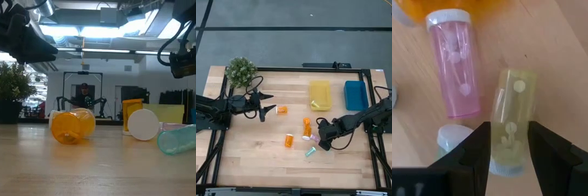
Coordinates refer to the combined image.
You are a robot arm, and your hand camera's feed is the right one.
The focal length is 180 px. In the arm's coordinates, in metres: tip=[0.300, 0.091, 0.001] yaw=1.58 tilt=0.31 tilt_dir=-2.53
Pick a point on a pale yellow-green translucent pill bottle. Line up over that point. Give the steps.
Pale yellow-green translucent pill bottle: pixel (509, 122)
Spot straight below the gripper: (513, 128)
Error right in the image: about -0.002 m
Error up in the image: about 0.004 m
Image right, in the arm's axes = (cos(yaw), sin(yaw)) = (cos(1.58), sin(1.58)) = (-0.009, 1.000)
Image up, in the arm's axes = (-sin(yaw), cos(yaw)) = (-1.000, -0.009)
Move = error right * image right + error up * image up = -0.002 * (-0.009, 1.000) + 0.004 * (-1.000, -0.009) = (-0.004, -0.002) m
Target = tip + move = (0.300, 0.091) + (-0.004, -0.002) = (0.296, 0.089) m
Distance to move = sqrt((-0.004)^2 + (-0.002)^2) = 0.004 m
Lined up before moving (within 0.02 m)? 0.004 < 0.02, so yes
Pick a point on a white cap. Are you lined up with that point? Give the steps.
White cap: pixel (449, 17)
Spot straight below the gripper: (513, 128)
Error right in the image: about -0.034 m
Error up in the image: about 0.064 m
Image right, in the arm's axes = (cos(yaw), sin(yaw)) = (cos(1.58), sin(1.58)) = (-0.009, 1.000)
Image up, in the arm's axes = (-sin(yaw), cos(yaw)) = (-1.000, -0.009)
Move = error right * image right + error up * image up = -0.034 * (-0.009, 1.000) + 0.064 * (-1.000, -0.009) = (-0.064, -0.035) m
Target = tip + move = (0.300, 0.091) + (-0.064, -0.035) = (0.236, 0.056) m
Distance to move = sqrt((-0.064)^2 + (-0.035)^2) = 0.073 m
Lined up (within 0.02 m)? 0.073 >= 0.02, so no
